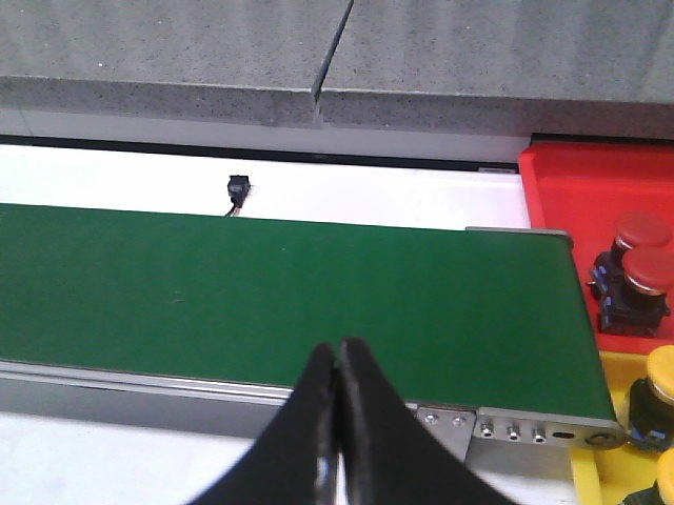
Query: Need to know if the point at (196, 77) is further from the camera than the point at (282, 254).
[A] Yes [B] No
Result: A
Query: Find out if the point at (508, 173) is farther than 100 cm from the camera
[A] Yes [B] No
Result: B
Query: Of the point at (217, 16) and the point at (147, 467), which sits deeper in the scene?
[A] the point at (147, 467) [B] the point at (217, 16)
Result: B
Query: What depth does the camera see the point at (372, 329) at?
[A] 34 cm [B] 61 cm
Result: A
Query: What's the z-distance of the point at (20, 430) from the camera?
[A] 38 cm [B] 26 cm
Result: A
